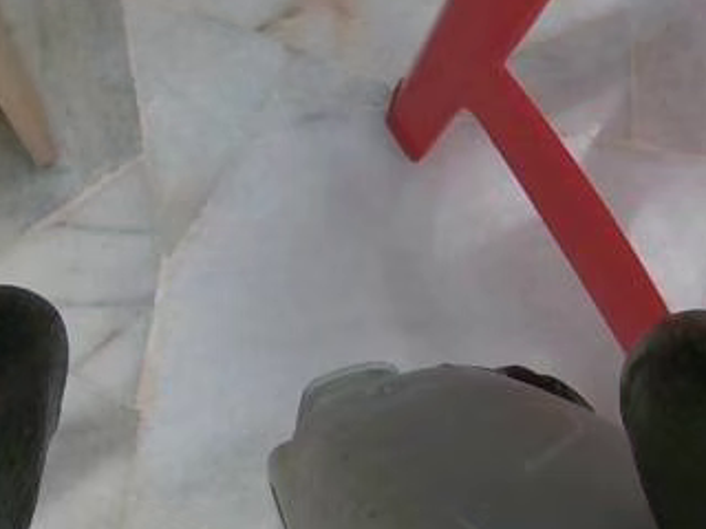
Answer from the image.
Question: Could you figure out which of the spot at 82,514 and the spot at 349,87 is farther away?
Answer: the spot at 349,87

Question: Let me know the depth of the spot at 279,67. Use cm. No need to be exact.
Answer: 63 cm

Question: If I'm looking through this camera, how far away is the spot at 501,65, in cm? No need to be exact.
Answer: 47 cm

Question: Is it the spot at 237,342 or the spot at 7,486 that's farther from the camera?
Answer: the spot at 237,342

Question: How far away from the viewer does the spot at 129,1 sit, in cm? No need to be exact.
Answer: 63 cm

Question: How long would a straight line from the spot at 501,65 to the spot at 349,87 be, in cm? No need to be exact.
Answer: 17 cm

